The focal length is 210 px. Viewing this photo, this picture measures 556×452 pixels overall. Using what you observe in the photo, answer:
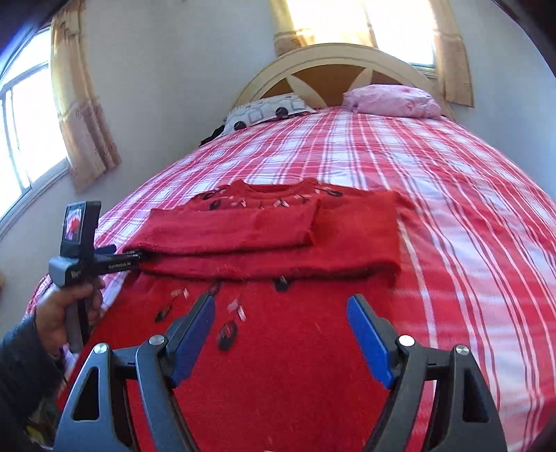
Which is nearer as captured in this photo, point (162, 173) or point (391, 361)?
point (391, 361)

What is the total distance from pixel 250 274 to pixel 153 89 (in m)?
2.074

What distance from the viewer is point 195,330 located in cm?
8.1

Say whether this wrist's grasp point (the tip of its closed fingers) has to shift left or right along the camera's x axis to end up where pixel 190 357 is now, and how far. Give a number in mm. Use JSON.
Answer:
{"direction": "left", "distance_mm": 38}

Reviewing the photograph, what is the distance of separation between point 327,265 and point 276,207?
152 millimetres

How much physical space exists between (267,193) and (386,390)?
34.0 cm

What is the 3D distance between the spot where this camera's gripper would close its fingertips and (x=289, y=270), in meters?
0.085

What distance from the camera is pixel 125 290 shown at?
25.0cm

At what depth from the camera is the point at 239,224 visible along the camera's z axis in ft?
0.980

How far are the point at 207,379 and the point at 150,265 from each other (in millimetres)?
203

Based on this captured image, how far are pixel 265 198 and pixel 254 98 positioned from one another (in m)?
1.585

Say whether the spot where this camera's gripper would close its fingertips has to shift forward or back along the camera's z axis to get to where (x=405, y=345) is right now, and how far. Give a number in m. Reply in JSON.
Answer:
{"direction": "back", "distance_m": 0.066}

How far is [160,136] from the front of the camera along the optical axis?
1515 millimetres

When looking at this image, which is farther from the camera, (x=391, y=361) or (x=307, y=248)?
(x=307, y=248)

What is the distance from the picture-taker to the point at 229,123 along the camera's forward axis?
1192 millimetres

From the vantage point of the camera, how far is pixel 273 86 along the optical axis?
1.381m

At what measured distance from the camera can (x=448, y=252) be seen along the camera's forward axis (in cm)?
19.2

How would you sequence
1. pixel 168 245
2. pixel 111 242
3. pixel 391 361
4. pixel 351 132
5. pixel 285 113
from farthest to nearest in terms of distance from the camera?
pixel 285 113 → pixel 351 132 → pixel 111 242 → pixel 168 245 → pixel 391 361

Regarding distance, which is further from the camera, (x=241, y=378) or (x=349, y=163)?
(x=349, y=163)

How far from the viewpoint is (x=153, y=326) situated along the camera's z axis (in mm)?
195

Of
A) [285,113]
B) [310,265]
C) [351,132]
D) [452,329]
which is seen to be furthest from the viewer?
[285,113]

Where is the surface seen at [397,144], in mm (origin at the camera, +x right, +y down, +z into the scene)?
(339, -274, 507)

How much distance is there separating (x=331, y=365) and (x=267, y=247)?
152 millimetres

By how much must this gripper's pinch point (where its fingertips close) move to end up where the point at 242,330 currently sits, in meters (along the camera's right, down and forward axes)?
(-0.035, 0.045, 0.047)

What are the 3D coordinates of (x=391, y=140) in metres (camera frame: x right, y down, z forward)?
(0.340, -0.300, 0.538)

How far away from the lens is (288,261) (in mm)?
223

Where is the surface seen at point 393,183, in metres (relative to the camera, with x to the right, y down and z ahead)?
(0.199, -0.097, 0.329)
